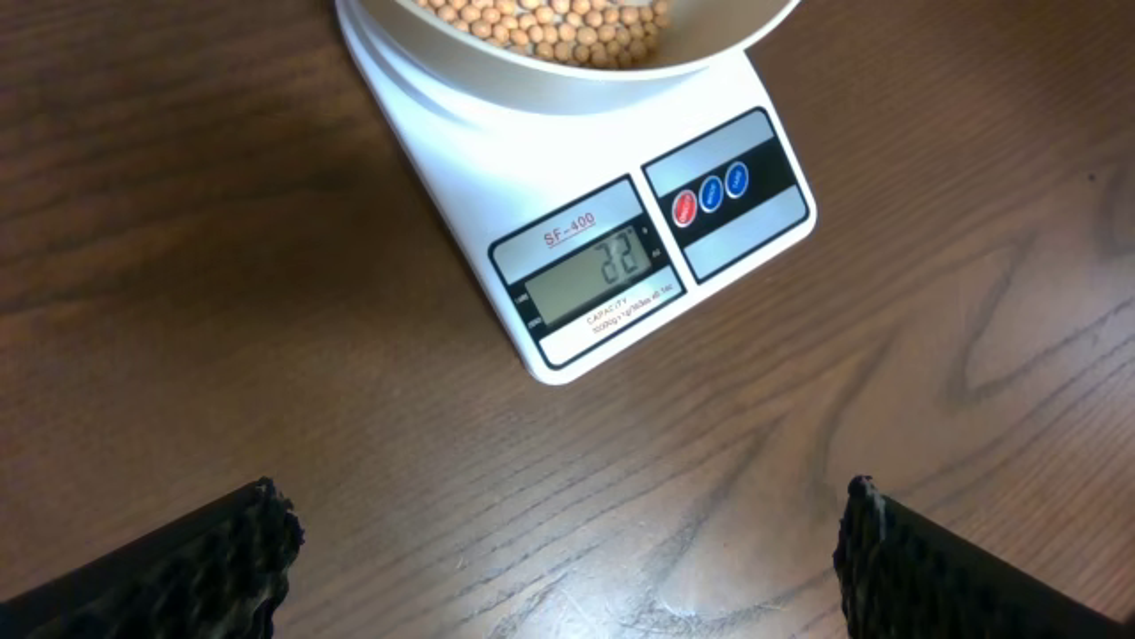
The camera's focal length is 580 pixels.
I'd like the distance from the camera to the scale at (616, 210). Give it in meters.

The camera is 0.232 meters from the scale at (616, 210).

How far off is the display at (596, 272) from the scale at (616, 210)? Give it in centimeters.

The distance is about 2.7 centimeters.

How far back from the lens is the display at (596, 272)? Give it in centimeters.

Estimated at 22.9 centimeters.

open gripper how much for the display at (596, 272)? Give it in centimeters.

1.9 centimeters

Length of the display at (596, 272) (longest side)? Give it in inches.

Looks like 2.0 inches.

